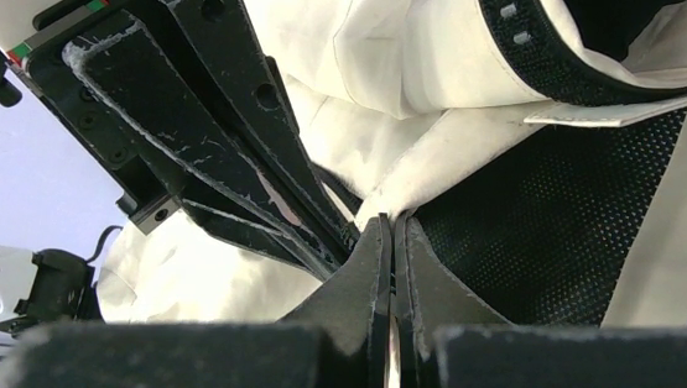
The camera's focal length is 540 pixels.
In this image, the depth of the spot at pixel (374, 289) is roughly 0.094 m.
In the comparison between the spot at pixel (284, 164) and the spot at pixel (206, 352), the closer to the camera is the spot at pixel (206, 352).
From the camera's viewpoint, the farther of the spot at pixel (142, 16) and the spot at pixel (526, 83) is the spot at pixel (142, 16).
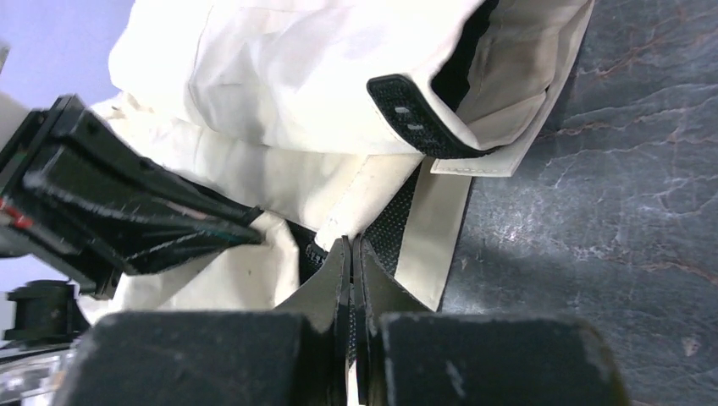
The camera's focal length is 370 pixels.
In this image, the depth of the spot at pixel (508, 253) is roughly 0.141 m.
In the comparison between the spot at pixel (393, 116) and the spot at pixel (488, 61), the closer to the camera is the spot at pixel (393, 116).
From the camera's viewpoint, the farther of the spot at pixel (329, 183) and the spot at pixel (698, 30) is the spot at pixel (329, 183).
